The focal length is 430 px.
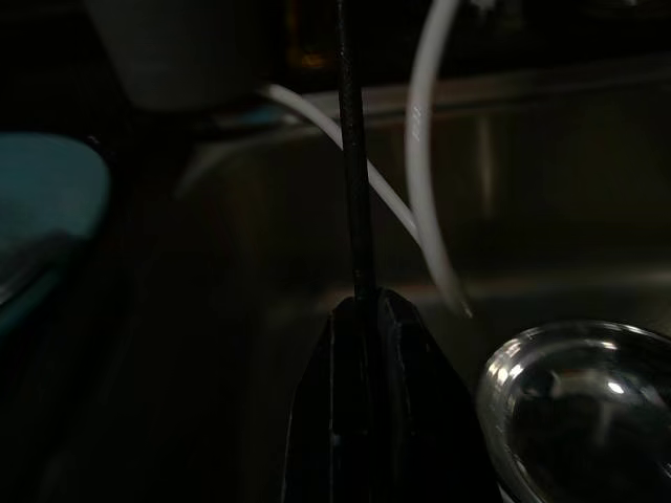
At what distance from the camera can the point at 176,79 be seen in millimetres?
279

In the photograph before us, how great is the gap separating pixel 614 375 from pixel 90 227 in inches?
14.52

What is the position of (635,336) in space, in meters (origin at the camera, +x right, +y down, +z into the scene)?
(0.235, 0.074, 0.328)

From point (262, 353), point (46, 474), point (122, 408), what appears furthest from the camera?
point (262, 353)

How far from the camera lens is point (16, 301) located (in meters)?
0.167

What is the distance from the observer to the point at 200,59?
0.276 metres

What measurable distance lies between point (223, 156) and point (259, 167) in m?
0.027

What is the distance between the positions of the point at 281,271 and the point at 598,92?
0.957ft

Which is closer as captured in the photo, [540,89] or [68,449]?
[68,449]

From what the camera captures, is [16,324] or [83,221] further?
[83,221]

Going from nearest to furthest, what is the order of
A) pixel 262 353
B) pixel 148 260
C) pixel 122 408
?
pixel 122 408
pixel 148 260
pixel 262 353

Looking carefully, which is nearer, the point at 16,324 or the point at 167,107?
the point at 16,324

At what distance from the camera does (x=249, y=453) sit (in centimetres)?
30.2

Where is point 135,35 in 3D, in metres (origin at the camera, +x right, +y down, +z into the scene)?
(-0.124, -0.129, 0.264)

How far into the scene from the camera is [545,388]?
1.050ft

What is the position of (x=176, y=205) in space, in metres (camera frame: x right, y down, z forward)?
(-0.101, -0.024, 0.271)

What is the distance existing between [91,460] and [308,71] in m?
0.293

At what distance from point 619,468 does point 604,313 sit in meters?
0.146

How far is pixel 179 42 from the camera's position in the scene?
267 mm

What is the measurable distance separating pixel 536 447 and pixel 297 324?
0.215 metres

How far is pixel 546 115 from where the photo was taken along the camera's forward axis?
33.0 cm

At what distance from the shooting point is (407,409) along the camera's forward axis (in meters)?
0.066

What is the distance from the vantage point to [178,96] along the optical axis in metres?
0.286
